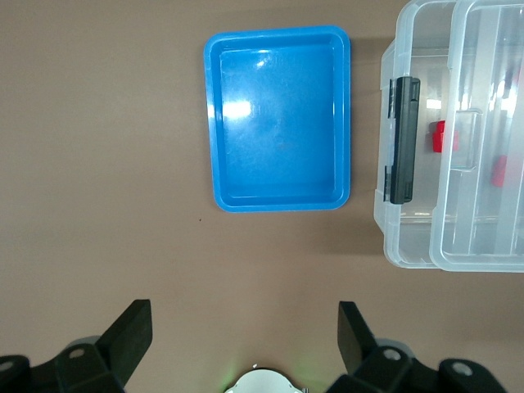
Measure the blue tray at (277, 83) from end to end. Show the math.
Real span ≈ 32.9 cm
Endpoints: (275, 29), (282, 209)
Apparent span = √((282 - 275)² + (209 - 29)²) = 180 px
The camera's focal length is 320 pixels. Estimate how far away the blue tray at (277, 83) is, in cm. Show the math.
Depth = focal length · real span / apparent span = 320 · 32.9 / 180 = 58.5 cm
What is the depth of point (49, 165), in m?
0.66
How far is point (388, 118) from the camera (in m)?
0.48
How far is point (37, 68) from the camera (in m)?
0.62
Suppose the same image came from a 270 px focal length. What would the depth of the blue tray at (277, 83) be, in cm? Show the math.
Depth = focal length · real span / apparent span = 270 · 32.9 / 180 = 49.4 cm
